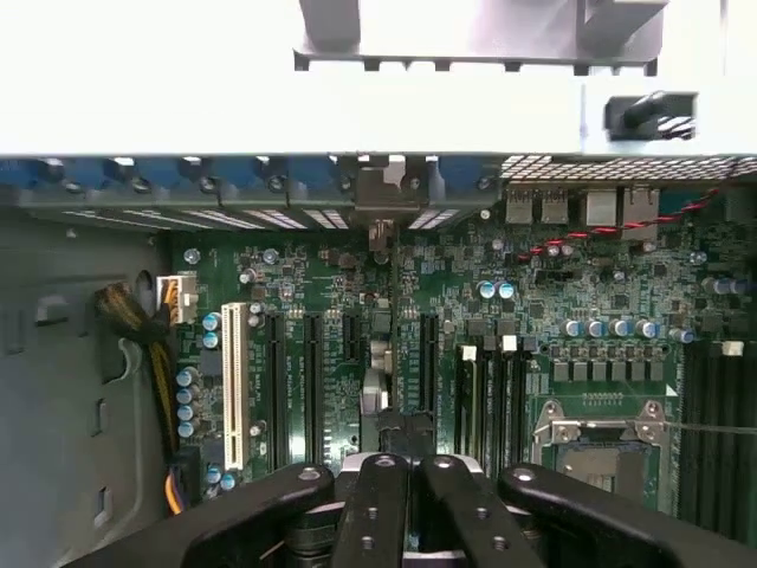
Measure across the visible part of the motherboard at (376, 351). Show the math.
True span ≈ 27.9 cm
Endpoints: (178, 341), (689, 368)
Span in the image = √((689 - 178)² + (368 - 341)²) = 512 px
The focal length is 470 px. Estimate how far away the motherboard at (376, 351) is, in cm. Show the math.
Distance = focal length · true span / span in the image = 470 · 27.9 / 512 = 25.6 cm
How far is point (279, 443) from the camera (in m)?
0.25
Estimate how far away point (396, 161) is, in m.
0.14
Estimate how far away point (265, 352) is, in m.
0.25
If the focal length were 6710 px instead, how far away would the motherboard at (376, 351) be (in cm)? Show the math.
Distance = focal length · true span / span in the image = 6710 · 27.9 / 512 = 365.6 cm
